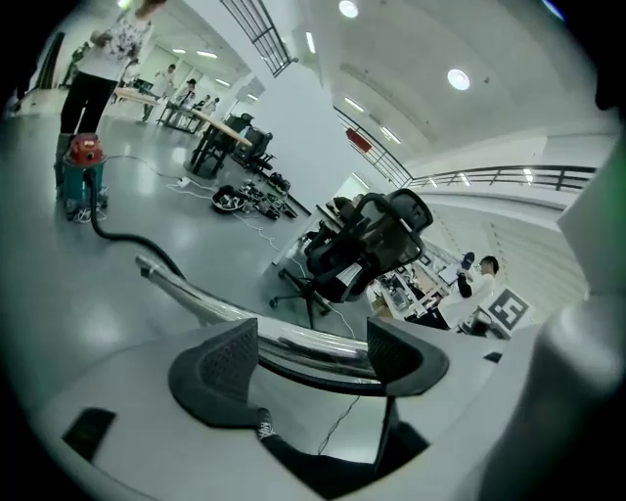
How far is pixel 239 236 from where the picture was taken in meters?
1.48

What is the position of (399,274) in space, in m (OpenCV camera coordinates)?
(1.577, 0.489, 2.463)

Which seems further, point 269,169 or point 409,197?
point 269,169

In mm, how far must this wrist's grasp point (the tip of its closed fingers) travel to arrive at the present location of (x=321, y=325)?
1405

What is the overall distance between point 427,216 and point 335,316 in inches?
53.29

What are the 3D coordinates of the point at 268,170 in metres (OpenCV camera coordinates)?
(-1.332, -2.311, 4.066)

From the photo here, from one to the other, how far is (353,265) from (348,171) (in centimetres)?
395.1

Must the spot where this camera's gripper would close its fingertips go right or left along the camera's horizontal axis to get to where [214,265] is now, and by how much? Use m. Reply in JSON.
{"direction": "left", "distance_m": 0.761}

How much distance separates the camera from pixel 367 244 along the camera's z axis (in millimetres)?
886

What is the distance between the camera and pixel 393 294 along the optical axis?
2518mm

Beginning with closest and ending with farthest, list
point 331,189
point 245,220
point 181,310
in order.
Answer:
point 181,310
point 245,220
point 331,189

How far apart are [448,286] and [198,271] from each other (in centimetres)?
259.1

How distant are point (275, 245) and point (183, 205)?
3.695 feet

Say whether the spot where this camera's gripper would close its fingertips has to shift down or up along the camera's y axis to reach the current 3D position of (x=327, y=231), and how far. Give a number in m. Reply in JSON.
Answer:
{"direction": "up", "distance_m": 0.178}

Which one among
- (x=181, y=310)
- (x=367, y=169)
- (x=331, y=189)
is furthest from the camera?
(x=367, y=169)

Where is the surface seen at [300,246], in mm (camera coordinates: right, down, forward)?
(-197, -26, 2377)

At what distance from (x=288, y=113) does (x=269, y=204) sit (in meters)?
3.34

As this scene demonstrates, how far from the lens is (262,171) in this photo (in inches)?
160.61

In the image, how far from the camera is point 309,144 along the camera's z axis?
374.6 cm

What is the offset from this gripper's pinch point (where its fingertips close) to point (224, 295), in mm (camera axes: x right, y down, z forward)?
(-613, 271, 795)

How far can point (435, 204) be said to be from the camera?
260.6 cm

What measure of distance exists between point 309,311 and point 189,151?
3355 mm

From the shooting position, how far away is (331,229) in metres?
1.09

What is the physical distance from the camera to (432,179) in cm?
375.8

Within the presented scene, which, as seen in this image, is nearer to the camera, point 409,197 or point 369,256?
point 409,197

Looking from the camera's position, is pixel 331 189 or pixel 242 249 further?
pixel 331 189

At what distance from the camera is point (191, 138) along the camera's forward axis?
8.249 feet
